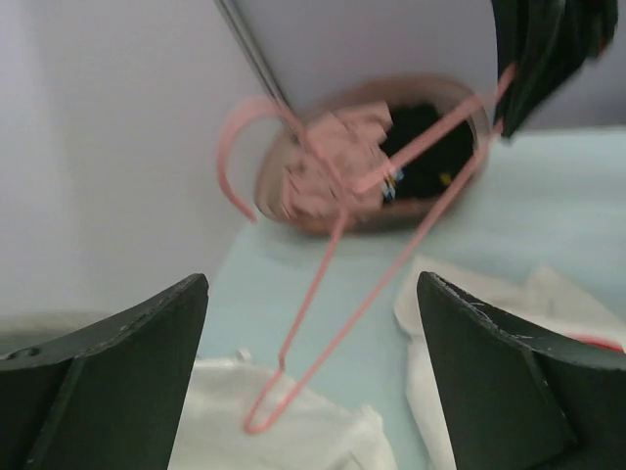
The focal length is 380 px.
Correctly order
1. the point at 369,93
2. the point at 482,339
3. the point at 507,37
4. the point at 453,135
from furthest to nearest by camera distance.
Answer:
1. the point at 369,93
2. the point at 453,135
3. the point at 507,37
4. the point at 482,339

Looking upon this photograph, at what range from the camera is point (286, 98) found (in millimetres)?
935

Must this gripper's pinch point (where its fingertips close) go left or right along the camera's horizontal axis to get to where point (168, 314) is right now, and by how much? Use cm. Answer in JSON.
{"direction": "left", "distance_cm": 4.1}

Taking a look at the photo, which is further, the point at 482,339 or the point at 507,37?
the point at 507,37

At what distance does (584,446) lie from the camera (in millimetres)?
62

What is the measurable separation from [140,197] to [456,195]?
1.741ft

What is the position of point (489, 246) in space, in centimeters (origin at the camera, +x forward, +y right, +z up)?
(60.3, 27.5, -1.3)

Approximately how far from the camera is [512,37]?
28.6cm

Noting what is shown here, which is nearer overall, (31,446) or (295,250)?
(31,446)

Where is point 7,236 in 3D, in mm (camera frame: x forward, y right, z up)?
(490, -400, 2)

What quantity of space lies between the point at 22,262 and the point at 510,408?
0.607 metres

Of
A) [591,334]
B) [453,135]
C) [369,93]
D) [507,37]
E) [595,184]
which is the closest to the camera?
[507,37]

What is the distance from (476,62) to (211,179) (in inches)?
21.81

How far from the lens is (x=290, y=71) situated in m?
0.864

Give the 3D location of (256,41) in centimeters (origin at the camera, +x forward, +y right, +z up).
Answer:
(82.7, -13.0, 42.7)

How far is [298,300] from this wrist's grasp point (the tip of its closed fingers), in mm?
546

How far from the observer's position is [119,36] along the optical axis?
0.596 metres

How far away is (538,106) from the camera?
1.049 feet

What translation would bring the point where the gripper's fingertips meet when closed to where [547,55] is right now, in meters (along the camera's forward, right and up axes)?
(0.129, 0.172, 0.152)

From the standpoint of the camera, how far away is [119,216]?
617mm

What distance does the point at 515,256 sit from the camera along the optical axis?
0.577m

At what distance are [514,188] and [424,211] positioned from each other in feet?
0.542

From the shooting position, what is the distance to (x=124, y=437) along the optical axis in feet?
0.283

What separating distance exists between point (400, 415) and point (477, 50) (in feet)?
2.045

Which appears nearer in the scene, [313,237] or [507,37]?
[507,37]

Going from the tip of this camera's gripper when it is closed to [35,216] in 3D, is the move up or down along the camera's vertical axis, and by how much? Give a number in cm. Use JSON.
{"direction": "up", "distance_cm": 4.6}

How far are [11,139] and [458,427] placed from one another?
60.4cm
